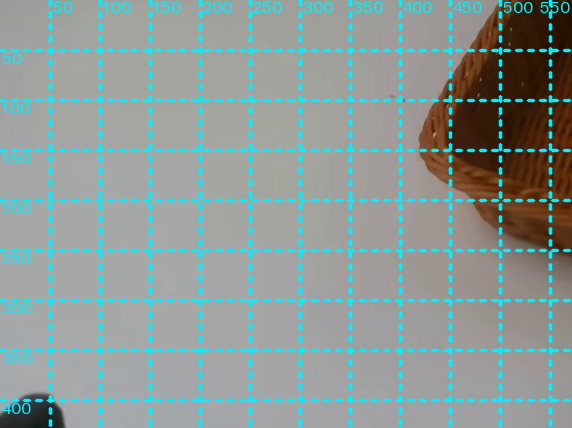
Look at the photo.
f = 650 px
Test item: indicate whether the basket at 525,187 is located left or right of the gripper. right
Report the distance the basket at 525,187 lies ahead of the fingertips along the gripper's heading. 0.224 metres
